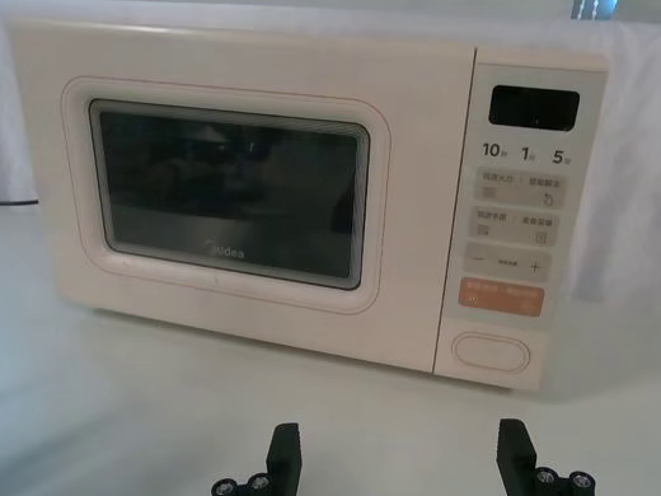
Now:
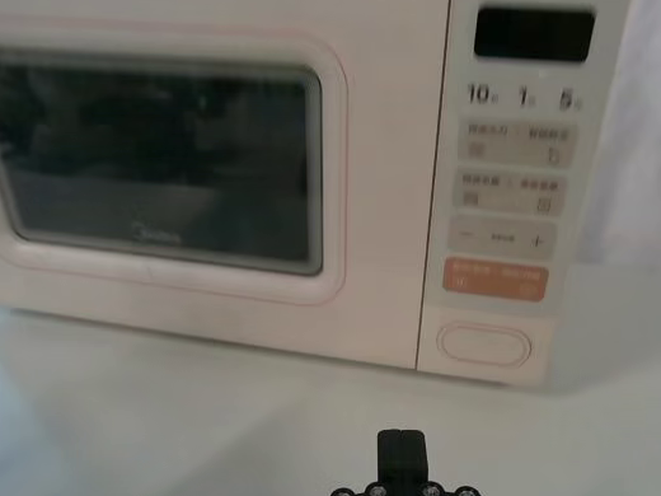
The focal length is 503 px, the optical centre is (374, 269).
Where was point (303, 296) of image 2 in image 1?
[342, 307]
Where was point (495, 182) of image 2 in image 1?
[502, 218]
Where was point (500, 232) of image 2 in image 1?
[505, 258]
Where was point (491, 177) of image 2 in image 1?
[499, 214]
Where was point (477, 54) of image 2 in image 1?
[491, 120]
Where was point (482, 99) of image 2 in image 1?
[494, 155]
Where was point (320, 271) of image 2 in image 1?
[358, 286]
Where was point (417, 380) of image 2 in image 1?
[431, 384]
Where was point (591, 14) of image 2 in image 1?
[578, 94]
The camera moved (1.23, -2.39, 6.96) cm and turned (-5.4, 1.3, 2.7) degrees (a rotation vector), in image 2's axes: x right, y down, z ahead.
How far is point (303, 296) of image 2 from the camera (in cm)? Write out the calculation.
Match in image 1: (342, 307)
Lens distortion: small
Corrected for the turn = (342, 307) rotated by (5.4, -1.3, -2.7) degrees = (331, 261)
Disparity in y = 261 - 296 = -35 px
Pixels from centre = 261 - 269 = -8 px
Depth = (focal length * move down - pixels from centre * move ahead) / disparity = (503 * (-2.39) - (-8) * 6.96) / (-35) = (-1202.17 - (-55.68)) / (-35) = -1146.49 / (-35) = 32.8 cm
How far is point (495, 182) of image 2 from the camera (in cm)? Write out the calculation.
Match in image 1: (502, 218)
Lens distortion: small
Corrected for the turn = (502, 218) rotated by (5.4, -1.3, -2.7) degrees = (488, 164)
Disparity in y = 164 - 182 = -18 px
Pixels from centre = 164 - 269 = -105 px
Depth = (focal length * move down - pixels from centre * move ahead) / disparity = (503 * (-2.39) - (-105) * 6.96) / (-18) = (-1202.17 - (-730.8)) / (-18) = -471.37 / (-18) = 26.2 cm
